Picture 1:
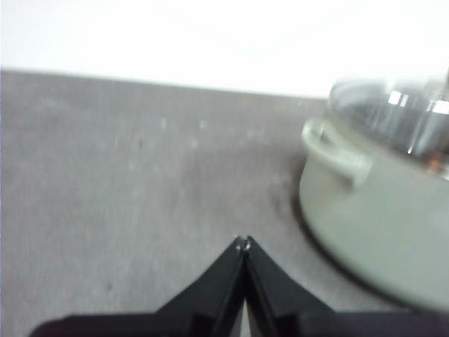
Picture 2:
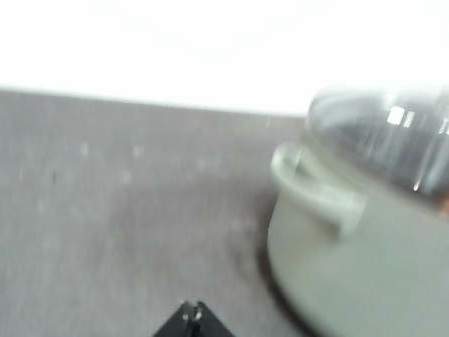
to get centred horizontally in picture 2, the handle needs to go left.
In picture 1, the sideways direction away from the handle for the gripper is left.
